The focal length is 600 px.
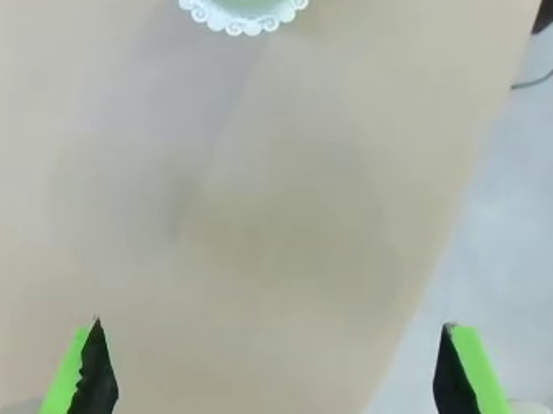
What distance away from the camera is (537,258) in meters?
1.309

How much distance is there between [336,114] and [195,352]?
0.189 meters

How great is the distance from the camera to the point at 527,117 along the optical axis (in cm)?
124.2

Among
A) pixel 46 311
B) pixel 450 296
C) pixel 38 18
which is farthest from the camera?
pixel 450 296

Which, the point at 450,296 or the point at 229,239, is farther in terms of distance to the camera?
the point at 450,296

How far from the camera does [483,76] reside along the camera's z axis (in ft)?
1.250

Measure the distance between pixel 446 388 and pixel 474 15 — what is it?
312 mm

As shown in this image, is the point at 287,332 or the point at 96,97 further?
the point at 287,332

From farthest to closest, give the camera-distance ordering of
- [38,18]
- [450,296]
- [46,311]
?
[450,296] > [46,311] > [38,18]

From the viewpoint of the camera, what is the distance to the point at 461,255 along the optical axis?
1.295m

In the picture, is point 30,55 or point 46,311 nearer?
point 30,55

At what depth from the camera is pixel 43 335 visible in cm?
39.4

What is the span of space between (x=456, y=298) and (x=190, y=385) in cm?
102.7

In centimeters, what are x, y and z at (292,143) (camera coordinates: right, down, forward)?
(1.0, -4.1, 38.1)

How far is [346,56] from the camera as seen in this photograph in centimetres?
37.3

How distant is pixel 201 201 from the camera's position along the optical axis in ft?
1.261

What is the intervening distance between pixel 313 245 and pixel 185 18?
17.0 centimetres

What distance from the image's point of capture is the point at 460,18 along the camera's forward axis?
372 millimetres

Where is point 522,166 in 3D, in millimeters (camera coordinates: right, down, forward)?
(555, -88, 1262)

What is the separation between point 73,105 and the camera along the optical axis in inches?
14.41

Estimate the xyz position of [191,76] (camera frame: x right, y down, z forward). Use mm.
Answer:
(-54, -83, 368)

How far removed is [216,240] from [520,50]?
0.247 meters

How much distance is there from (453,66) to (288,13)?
117 millimetres
